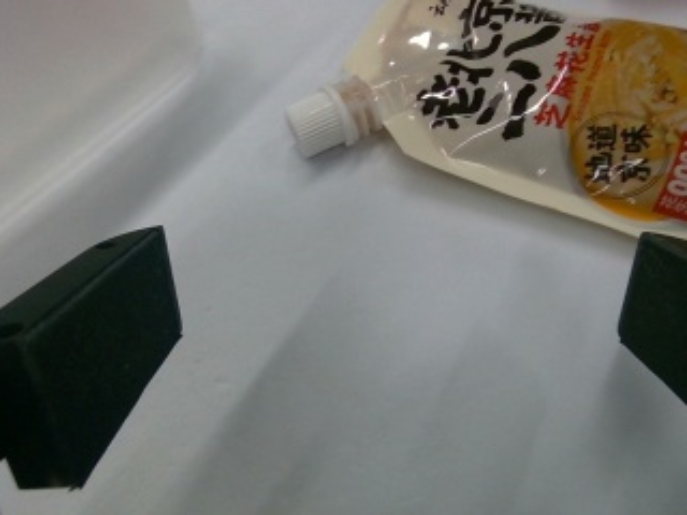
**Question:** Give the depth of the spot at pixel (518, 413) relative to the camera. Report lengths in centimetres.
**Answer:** 11.0 centimetres

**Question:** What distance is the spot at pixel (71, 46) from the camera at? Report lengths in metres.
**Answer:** 0.152 metres

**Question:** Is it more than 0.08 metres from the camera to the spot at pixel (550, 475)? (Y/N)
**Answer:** Y

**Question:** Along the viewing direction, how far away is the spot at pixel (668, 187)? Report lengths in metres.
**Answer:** 0.119 metres

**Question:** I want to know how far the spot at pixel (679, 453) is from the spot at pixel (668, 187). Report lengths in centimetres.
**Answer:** 6.6 centimetres

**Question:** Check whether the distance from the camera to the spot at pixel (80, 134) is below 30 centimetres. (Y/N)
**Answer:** Y

